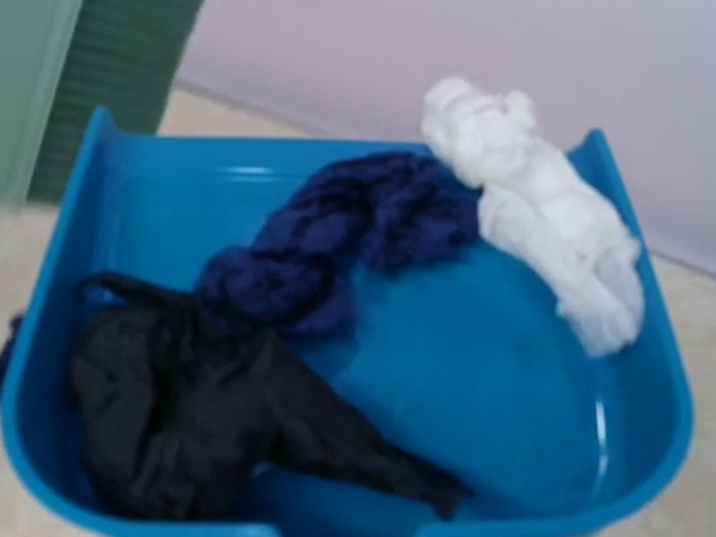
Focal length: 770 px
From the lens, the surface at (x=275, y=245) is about 14.7 centimetres away.
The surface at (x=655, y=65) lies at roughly 46.6 centimetres from the camera.
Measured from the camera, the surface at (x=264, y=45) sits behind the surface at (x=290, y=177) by 48.2 centimetres.
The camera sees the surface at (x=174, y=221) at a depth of 16.7 centimetres.
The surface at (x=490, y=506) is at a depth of 13.3 centimetres.
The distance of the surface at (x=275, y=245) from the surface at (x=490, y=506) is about 6.3 centimetres.
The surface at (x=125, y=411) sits 12.2 centimetres from the camera.
